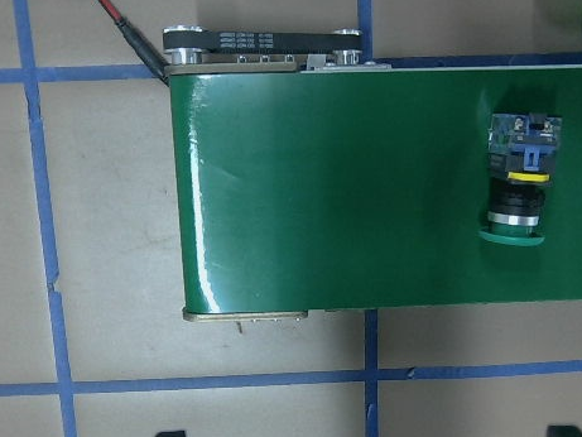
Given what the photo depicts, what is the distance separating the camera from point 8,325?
45.9 centimetres

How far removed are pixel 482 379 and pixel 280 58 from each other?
297 mm

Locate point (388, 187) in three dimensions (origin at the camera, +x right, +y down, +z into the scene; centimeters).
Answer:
(6.1, -1.9, 36.4)

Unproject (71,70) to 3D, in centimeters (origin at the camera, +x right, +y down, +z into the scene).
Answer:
(-15.5, -10.5, 42.3)

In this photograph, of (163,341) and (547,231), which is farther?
(163,341)

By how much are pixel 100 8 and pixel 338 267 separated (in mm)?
245

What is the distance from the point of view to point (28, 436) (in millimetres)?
477

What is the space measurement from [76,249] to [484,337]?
0.32 metres

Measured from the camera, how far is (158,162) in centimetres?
43.5

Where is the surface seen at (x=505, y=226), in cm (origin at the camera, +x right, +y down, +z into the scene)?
(13.3, 0.5, 35.6)

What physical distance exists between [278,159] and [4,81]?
0.703 ft

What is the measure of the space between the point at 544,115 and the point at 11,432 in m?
0.46

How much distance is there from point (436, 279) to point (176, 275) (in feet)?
0.65

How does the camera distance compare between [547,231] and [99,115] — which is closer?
[547,231]

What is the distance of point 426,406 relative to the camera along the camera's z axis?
1.537 ft

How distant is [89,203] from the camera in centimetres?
44.1

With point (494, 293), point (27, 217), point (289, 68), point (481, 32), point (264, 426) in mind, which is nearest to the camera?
point (289, 68)

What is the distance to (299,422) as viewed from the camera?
1.550 feet

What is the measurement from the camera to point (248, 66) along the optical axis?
1.154 feet

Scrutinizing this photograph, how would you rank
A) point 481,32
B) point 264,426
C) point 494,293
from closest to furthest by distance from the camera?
point 494,293
point 481,32
point 264,426

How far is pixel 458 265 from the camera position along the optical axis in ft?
1.22

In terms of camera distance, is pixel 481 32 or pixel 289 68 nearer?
pixel 289 68

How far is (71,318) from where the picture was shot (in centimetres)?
45.8
